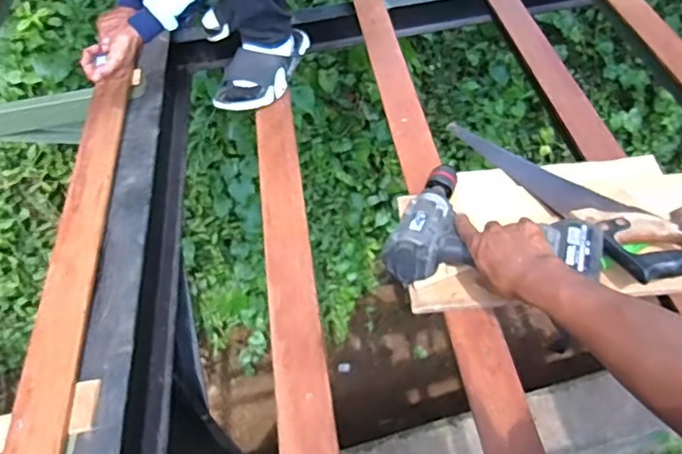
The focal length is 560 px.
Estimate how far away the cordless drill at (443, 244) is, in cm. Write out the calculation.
Endpoints: (383, 246), (602, 236)
Physical size ~ 28.3 cm
Size in pixels = sqrt((602 - 383)**2 + (246 - 236)**2) = 219 px
Distance from the camera = focal length * physical size / size in pixels = 560 * 28.3 / 219 = 72.4 cm
